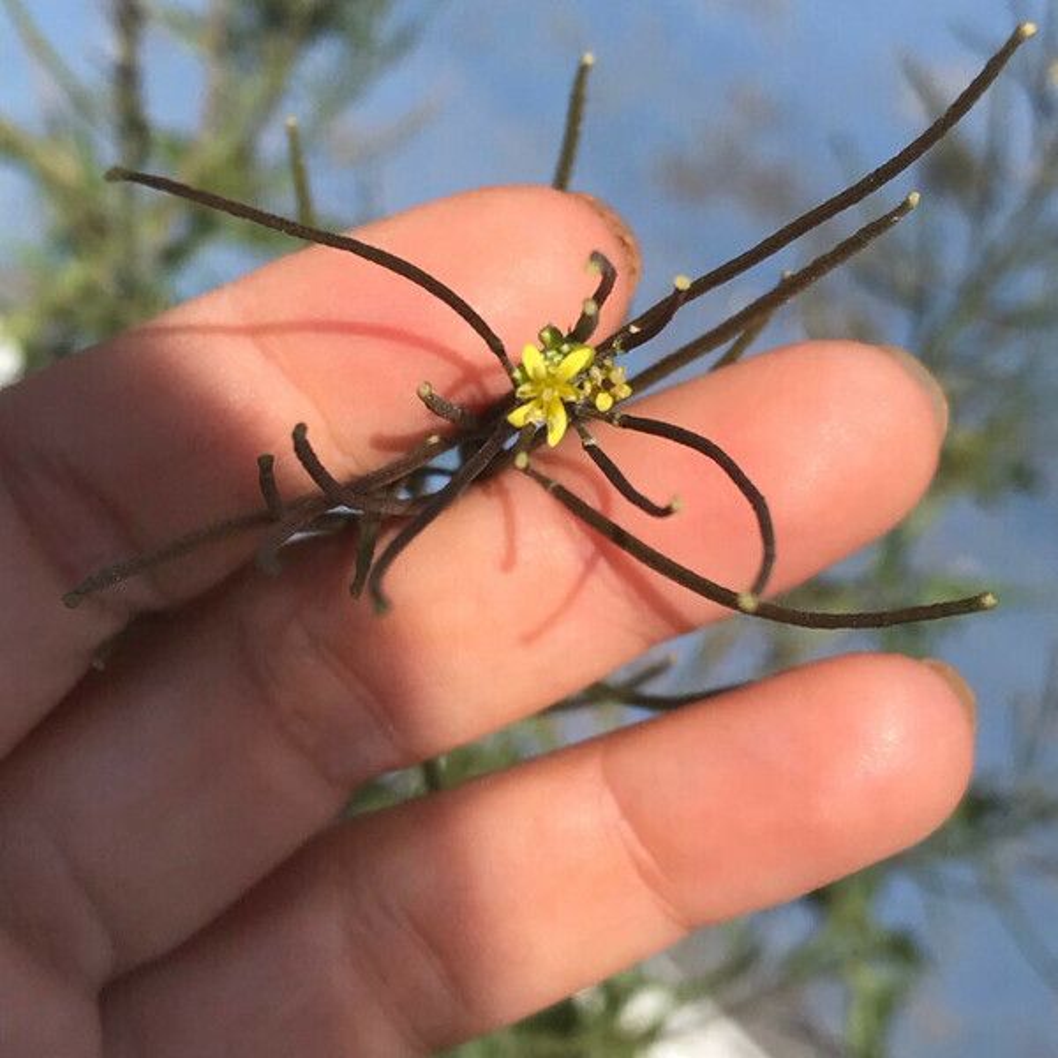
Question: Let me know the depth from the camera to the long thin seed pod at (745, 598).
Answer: 5.7 in

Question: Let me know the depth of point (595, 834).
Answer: 7.0 in

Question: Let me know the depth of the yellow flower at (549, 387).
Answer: 5.8 in

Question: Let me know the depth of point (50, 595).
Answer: 6.6 in

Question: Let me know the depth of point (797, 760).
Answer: 6.7 in

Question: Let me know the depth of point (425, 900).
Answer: 7.1 in

